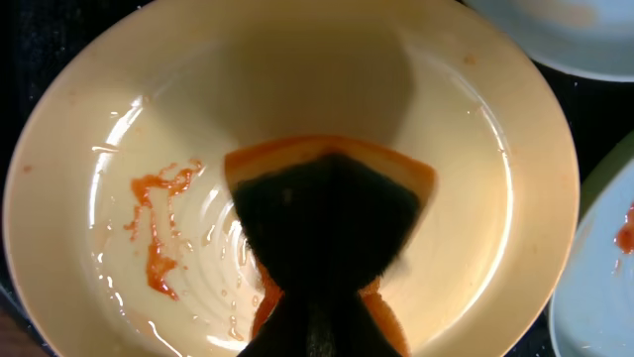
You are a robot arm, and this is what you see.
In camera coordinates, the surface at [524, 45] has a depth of 92 mm.
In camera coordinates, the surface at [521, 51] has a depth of 85 mm.
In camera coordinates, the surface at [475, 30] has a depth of 83 mm.
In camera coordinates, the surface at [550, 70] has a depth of 104 mm.
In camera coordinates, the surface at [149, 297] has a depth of 126 mm.
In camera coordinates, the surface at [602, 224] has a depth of 130 mm.
